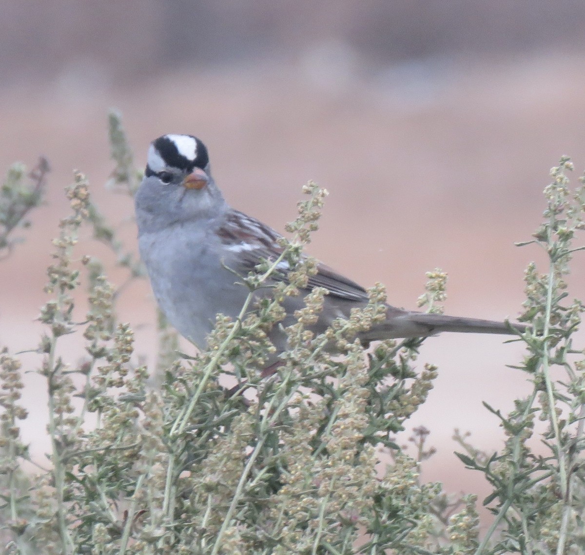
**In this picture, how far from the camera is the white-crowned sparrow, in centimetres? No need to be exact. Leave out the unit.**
63

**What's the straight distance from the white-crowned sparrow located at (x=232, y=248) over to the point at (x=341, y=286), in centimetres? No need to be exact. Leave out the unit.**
5

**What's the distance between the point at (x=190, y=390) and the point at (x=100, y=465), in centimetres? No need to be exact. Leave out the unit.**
3

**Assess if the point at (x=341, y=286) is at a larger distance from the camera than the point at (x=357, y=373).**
Yep

